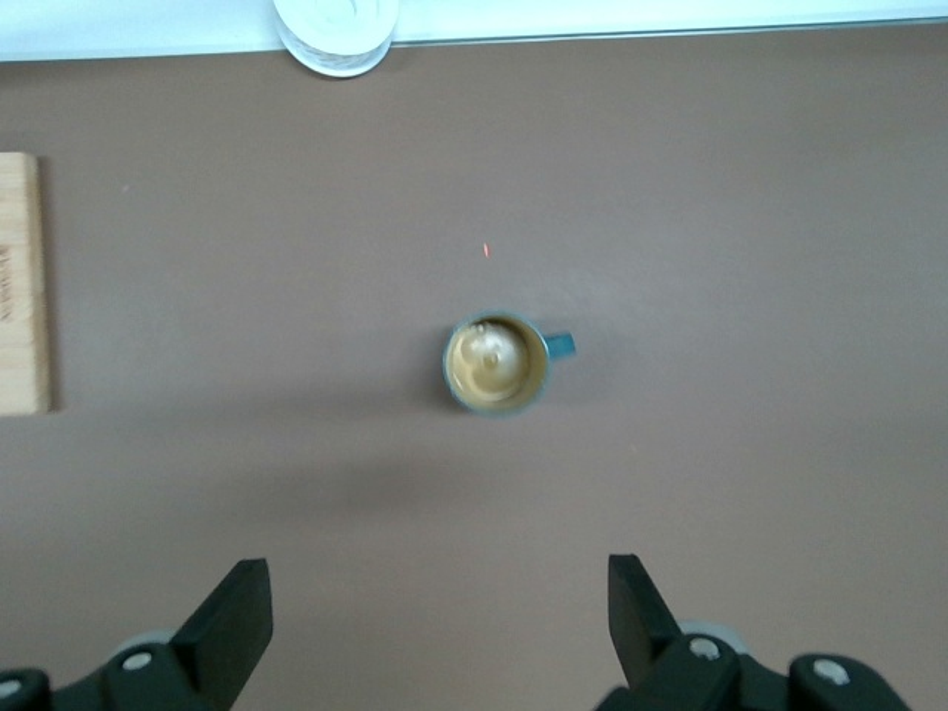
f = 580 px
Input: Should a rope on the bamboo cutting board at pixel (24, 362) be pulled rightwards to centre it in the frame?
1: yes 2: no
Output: 1
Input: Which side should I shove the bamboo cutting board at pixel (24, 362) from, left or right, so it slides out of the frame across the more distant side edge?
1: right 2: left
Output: 2
